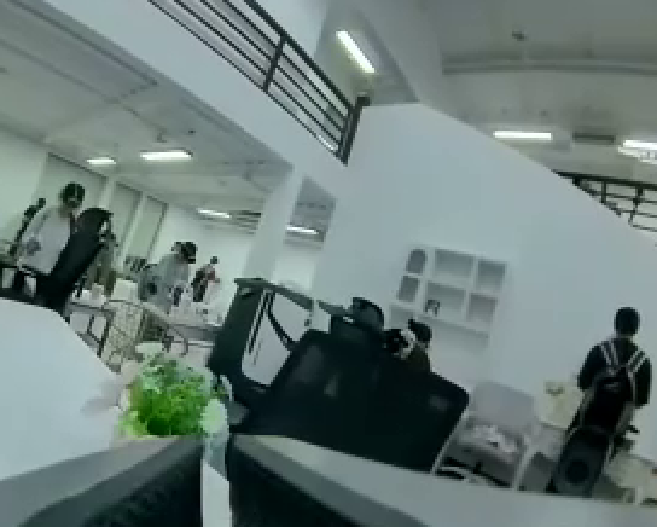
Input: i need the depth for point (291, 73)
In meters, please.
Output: 3.963 meters
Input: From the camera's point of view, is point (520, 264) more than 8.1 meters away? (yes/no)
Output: No
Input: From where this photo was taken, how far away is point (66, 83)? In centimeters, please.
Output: 302.9 centimeters
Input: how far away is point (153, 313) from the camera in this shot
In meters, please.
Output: 2.918 meters
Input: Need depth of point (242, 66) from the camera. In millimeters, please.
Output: 3376 millimeters
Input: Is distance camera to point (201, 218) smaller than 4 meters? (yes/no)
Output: No
